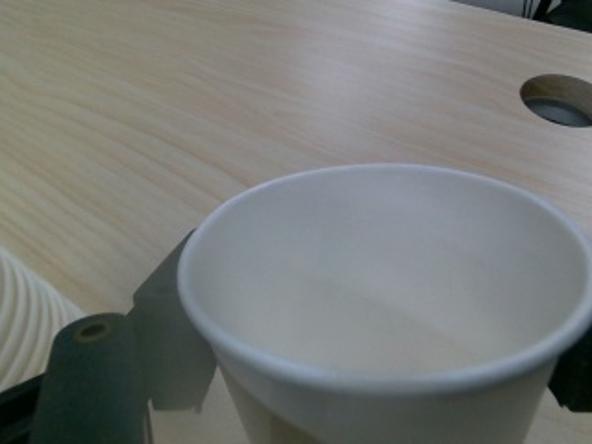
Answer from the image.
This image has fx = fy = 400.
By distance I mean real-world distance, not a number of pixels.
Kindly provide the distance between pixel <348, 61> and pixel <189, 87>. 4.0 in
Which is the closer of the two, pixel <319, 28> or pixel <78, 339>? pixel <78, 339>
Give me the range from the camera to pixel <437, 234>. 4.0 in
